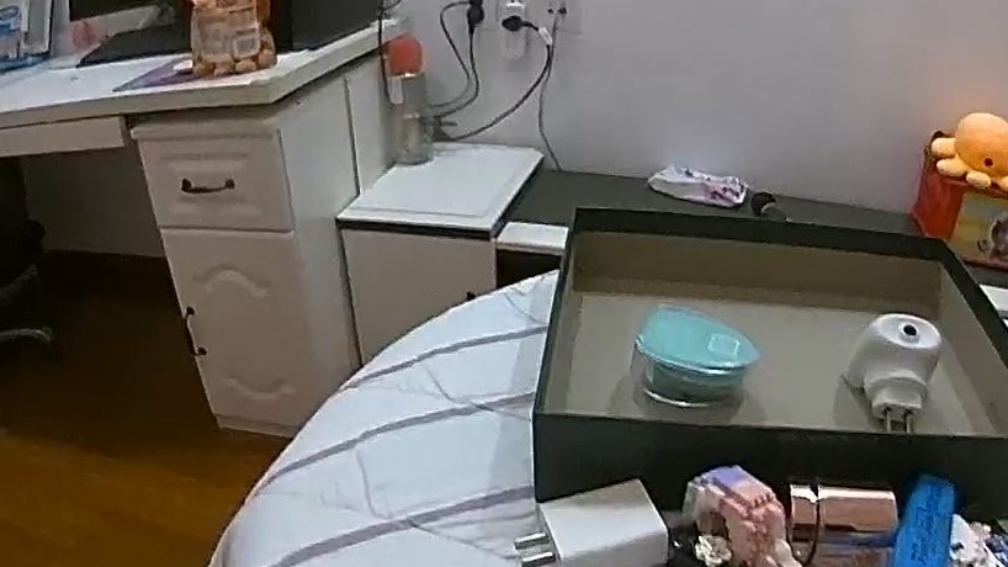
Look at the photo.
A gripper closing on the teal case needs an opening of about 0.07 m.
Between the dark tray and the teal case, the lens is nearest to the dark tray.
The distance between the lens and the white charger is 0.32 m.
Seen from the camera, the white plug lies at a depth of 0.40 m.
